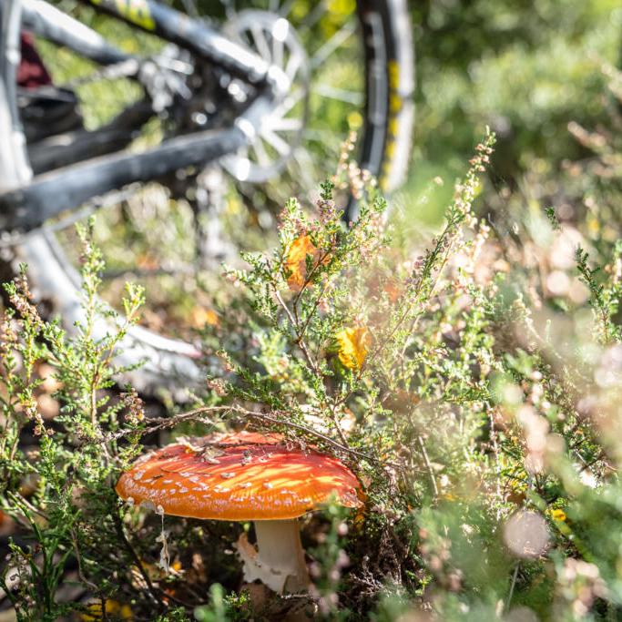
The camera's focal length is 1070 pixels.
From the camera's viewpoint, the closer of the spot at pixel (118, 164) and the fly agaric mushroom at (245, 494) is the fly agaric mushroom at (245, 494).
When the spot at pixel (312, 297) and the spot at pixel (100, 181) are compared by camera distance, the farther is the spot at pixel (100, 181).
From the viewpoint of this photo, the white mushroom stem at (275, 556) is 68.6 centimetres away.
